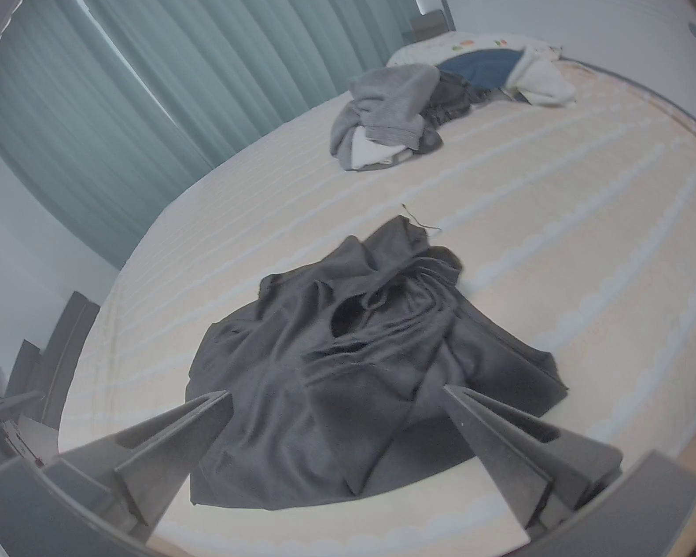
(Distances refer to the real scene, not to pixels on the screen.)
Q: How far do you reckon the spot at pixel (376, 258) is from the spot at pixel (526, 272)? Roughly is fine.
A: 139mm
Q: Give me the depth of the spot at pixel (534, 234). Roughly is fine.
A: 187mm
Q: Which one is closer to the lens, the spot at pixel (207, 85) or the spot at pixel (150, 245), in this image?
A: the spot at pixel (150, 245)
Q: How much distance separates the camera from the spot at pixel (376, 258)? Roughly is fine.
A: 226mm
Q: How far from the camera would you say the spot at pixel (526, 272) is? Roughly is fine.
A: 172mm
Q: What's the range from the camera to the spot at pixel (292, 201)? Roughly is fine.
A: 402mm
